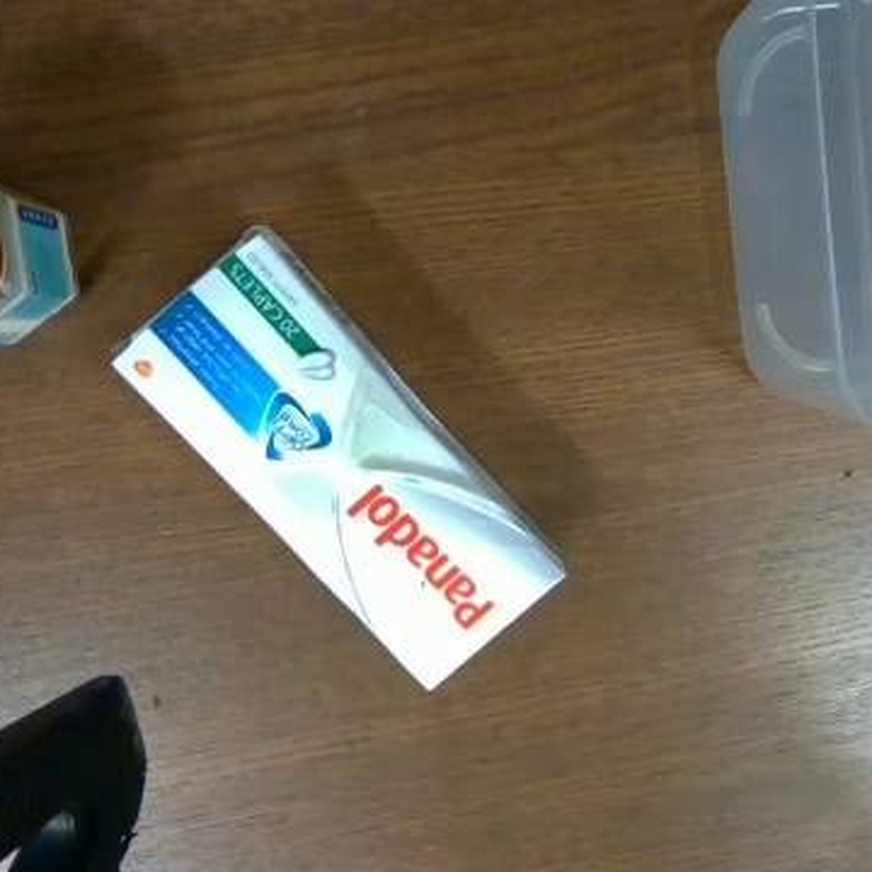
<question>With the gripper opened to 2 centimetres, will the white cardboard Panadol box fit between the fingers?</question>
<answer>No</answer>
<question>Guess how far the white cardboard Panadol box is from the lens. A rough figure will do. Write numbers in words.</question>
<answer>Twenty centimetres</answer>
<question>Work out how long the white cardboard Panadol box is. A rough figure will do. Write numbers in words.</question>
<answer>Twelve centimetres</answer>
